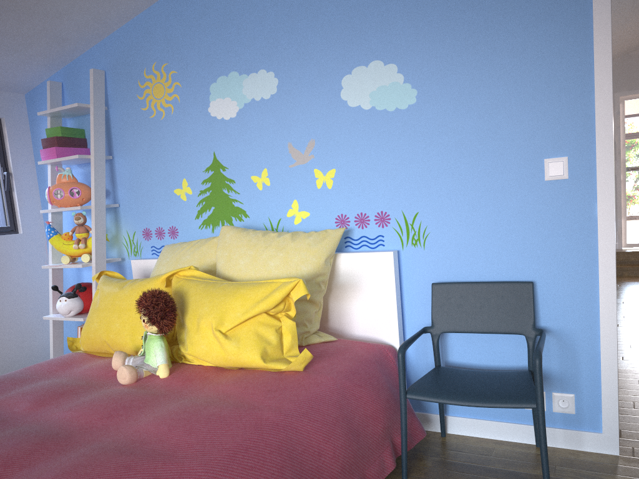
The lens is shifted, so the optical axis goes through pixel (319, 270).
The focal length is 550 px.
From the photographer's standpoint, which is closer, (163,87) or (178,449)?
(178,449)

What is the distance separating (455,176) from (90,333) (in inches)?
65.6

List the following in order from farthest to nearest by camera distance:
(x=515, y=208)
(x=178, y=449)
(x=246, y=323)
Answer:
(x=515, y=208)
(x=246, y=323)
(x=178, y=449)

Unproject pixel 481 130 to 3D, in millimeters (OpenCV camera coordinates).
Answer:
(630, -542, 2148)

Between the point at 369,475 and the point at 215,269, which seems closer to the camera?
the point at 369,475

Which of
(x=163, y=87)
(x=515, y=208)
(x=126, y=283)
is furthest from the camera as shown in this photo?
(x=163, y=87)

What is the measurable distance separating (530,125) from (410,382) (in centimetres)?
118

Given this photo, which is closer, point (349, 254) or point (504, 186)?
point (504, 186)

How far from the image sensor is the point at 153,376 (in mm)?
1990

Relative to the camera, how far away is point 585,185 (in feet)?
6.57

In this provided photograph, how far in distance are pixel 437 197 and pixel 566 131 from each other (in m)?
0.53

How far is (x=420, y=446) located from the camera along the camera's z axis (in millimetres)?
2295

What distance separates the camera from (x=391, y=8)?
7.35 feet

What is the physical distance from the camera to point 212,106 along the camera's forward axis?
8.98 feet

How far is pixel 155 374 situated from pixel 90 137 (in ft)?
5.28

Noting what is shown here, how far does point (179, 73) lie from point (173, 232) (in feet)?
2.68

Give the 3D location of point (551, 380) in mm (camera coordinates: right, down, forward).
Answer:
(910, 434, 2164)

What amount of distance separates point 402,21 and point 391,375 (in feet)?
4.68

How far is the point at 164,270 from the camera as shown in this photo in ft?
8.50

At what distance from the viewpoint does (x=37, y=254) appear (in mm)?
3458

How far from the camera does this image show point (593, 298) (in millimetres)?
2049

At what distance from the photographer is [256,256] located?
233 centimetres

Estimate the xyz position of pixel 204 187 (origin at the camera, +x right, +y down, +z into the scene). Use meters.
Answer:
(-0.59, -0.42, 2.84)
